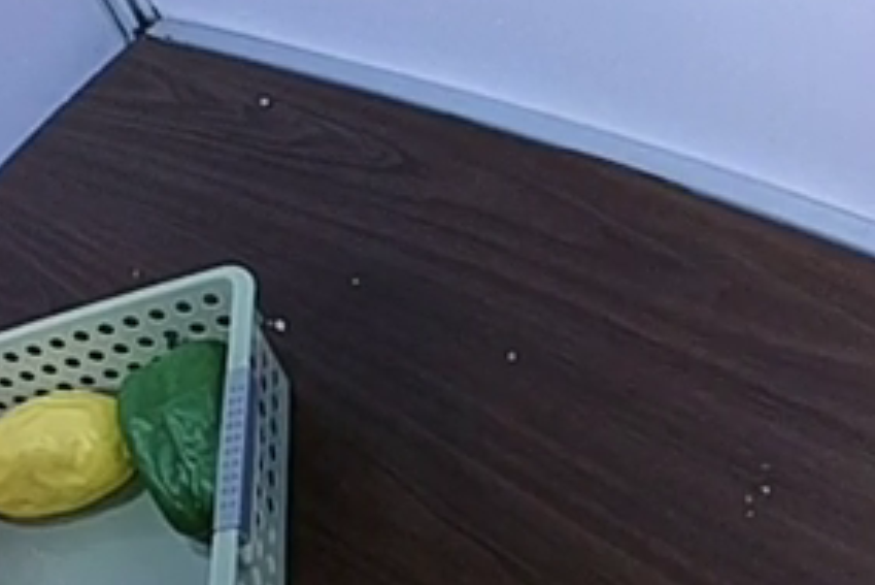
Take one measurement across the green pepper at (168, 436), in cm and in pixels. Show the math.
Physical size: about 7.5 cm
Edges: (164, 516), (173, 352)
Size in pixels = sqrt((173 - 164)^2 + (516 - 352)^2) = 164 px
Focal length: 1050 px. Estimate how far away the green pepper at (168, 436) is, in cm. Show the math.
Distance = focal length * physical size / size in pixels = 1050 * 7.5 / 164 = 48.0 cm
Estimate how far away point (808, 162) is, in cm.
51.8
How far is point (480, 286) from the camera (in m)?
0.542
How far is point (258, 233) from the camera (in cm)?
60.6
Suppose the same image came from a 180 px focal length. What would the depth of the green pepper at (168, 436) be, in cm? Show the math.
Distance = focal length * physical size / size in pixels = 180 * 7.5 / 164 = 8.2 cm
